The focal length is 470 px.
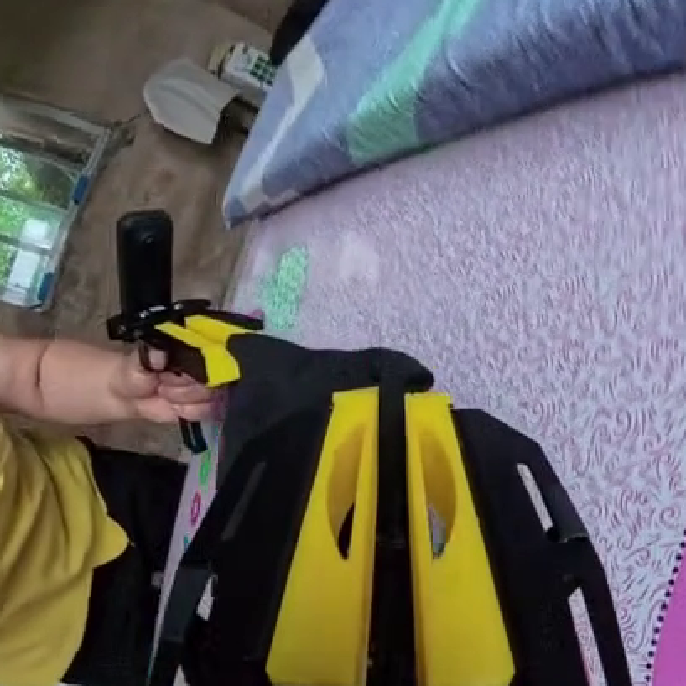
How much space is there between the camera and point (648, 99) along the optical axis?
194 mm

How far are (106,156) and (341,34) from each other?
8.882 feet

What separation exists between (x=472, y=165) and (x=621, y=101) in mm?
111

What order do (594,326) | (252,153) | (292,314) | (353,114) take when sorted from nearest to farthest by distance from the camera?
(594,326) → (353,114) → (292,314) → (252,153)

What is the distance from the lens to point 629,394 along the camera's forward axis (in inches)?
6.46

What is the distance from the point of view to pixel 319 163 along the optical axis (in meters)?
0.437

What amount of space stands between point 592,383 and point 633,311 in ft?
0.115

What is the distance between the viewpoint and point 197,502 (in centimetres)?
59.7

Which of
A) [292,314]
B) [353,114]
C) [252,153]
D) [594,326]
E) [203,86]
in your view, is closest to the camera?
[594,326]

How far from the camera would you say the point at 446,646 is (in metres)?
0.057

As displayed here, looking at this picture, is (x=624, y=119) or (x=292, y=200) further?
(x=292, y=200)

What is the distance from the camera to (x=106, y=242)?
8.614 ft

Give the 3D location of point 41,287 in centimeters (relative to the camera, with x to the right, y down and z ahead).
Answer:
(-177.4, -36.2, 249.6)

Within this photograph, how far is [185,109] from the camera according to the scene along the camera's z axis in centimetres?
246.2

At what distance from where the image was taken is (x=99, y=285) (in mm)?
2623

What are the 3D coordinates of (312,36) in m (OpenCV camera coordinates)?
(-0.048, -0.418, 0.578)

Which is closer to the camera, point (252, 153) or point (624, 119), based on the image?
point (624, 119)

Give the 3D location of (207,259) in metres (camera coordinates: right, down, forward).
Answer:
(-0.848, -0.530, 2.896)

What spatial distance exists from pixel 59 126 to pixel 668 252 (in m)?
3.311

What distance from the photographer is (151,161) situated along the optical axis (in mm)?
2704

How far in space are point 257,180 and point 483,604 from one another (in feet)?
1.833

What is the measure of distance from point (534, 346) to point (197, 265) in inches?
113.48

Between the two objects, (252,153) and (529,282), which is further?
(252,153)
